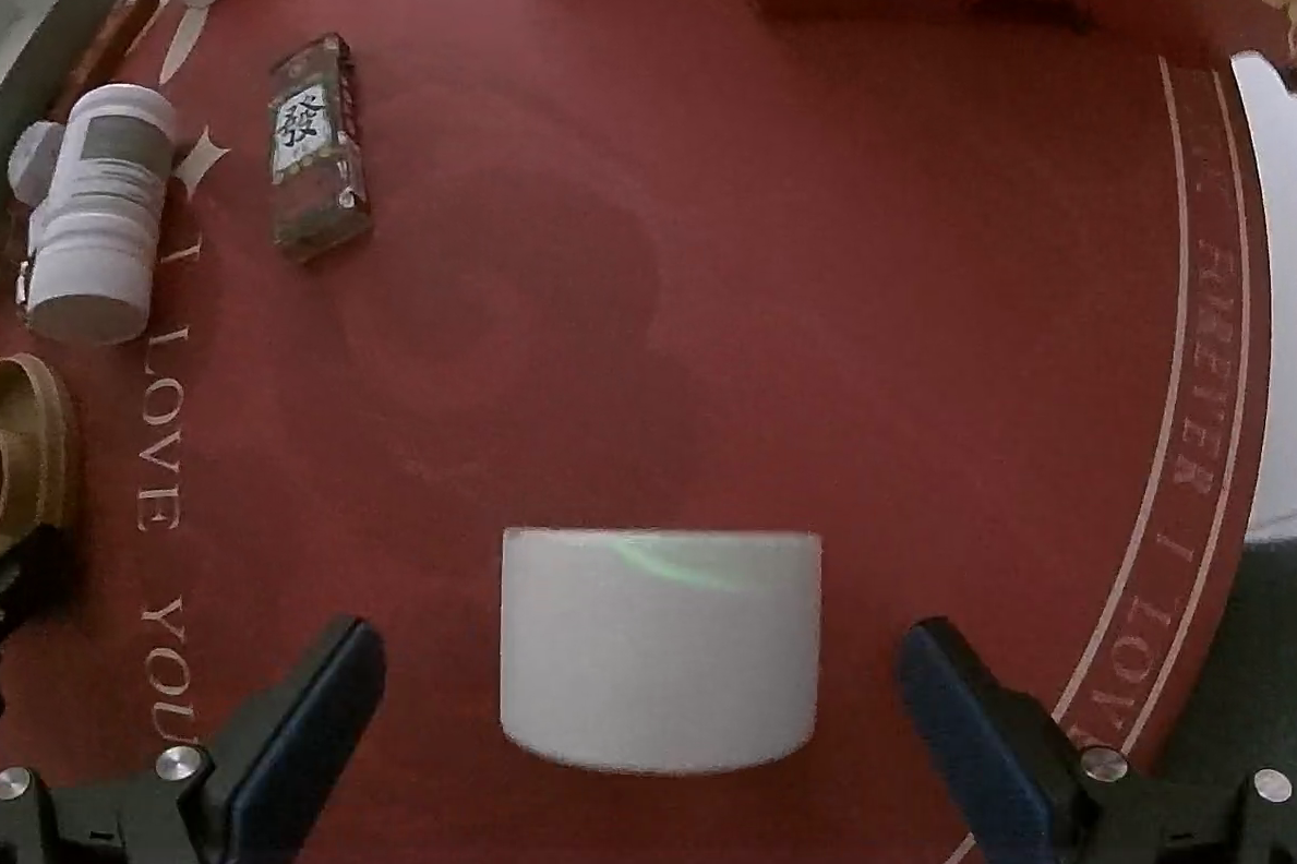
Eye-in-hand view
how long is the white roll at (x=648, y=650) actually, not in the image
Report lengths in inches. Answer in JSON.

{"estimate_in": 1.9}

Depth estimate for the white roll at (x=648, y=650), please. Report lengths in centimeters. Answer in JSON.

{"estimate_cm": 8.5}

